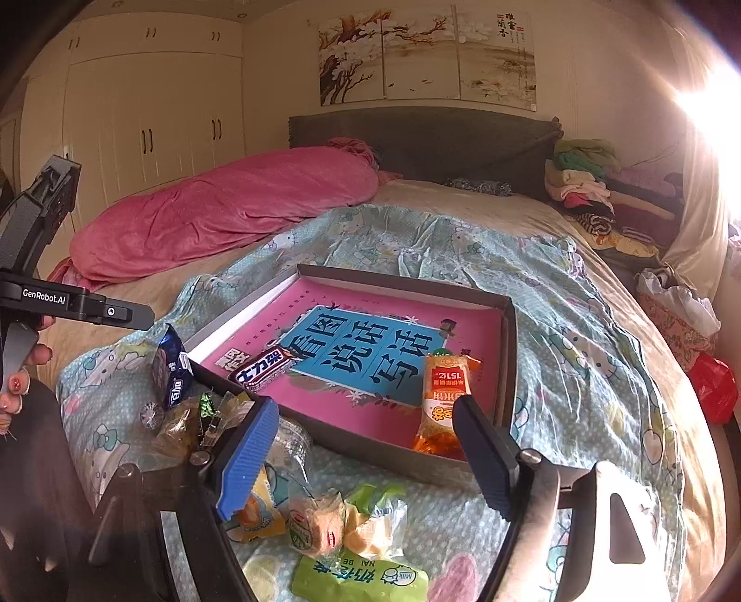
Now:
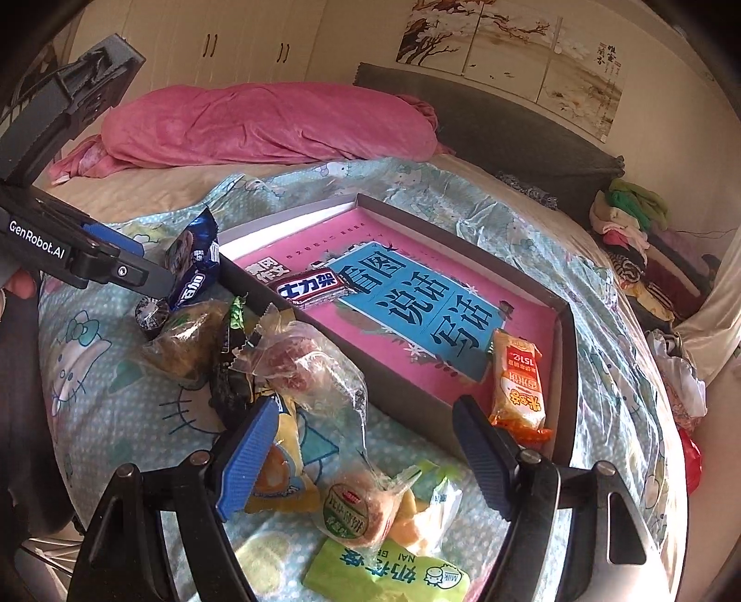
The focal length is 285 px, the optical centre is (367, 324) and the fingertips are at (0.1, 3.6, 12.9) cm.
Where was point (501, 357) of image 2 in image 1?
[426, 381]
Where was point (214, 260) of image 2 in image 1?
[184, 367]
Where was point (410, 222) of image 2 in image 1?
[348, 276]
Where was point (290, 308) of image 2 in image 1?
[243, 391]
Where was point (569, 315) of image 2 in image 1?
[512, 309]
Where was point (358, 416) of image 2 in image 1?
[298, 462]
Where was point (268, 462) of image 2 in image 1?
[247, 503]
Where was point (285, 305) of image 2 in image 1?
[240, 389]
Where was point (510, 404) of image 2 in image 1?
[432, 422]
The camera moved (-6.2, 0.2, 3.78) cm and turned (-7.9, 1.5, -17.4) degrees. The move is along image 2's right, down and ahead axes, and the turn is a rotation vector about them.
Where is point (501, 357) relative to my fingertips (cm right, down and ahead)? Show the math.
Same point in image 1: (426, 381)
Lens distortion: too large to triangulate
Estimated depth ≈ 17.7 cm
Right of the camera ≈ 9.1 cm
Down from the camera ≈ 2.3 cm
From the fingertips = (right, down, depth) - fingertips = (9.1, 2.3, 17.7) - (0.1, 3.6, 12.9) = (9.0, -1.3, 4.8) cm
Would the fingertips close on that exact spot? no
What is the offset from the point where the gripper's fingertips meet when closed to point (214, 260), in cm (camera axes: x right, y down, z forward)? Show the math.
Same point in image 1: (184, 367)
Lens distortion: too large to triangulate
Estimated depth ≈ 16.9 cm
Right of the camera ≈ -10.4 cm
Down from the camera ≈ -4.3 cm
From the fingertips = (right, down, depth) - fingertips = (-10.4, -4.3, 16.9) - (0.1, 3.6, 12.9) = (-10.5, -7.9, 4.0) cm
Would the fingertips close on that exact spot? no
